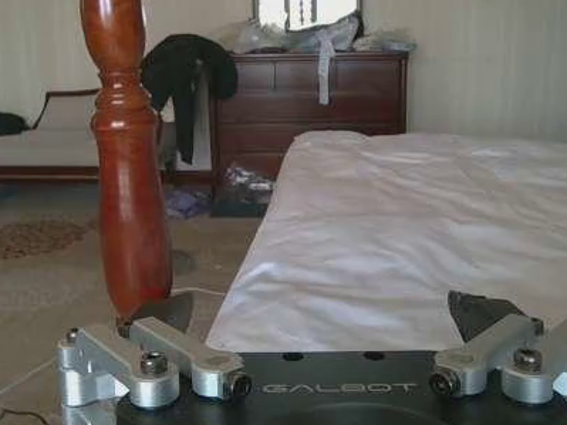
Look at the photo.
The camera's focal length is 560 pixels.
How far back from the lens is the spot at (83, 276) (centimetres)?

I'd estimate 238.8 cm.

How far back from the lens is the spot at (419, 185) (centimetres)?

I'd estimate 119.8 cm.

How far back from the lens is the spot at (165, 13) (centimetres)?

I'd estimate 364.8 cm.

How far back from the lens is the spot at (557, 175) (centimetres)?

I'd estimate 127.1 cm.

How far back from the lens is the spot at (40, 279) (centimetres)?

I'd estimate 236.1 cm.

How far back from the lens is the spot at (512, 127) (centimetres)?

I'd estimate 370.3 cm.

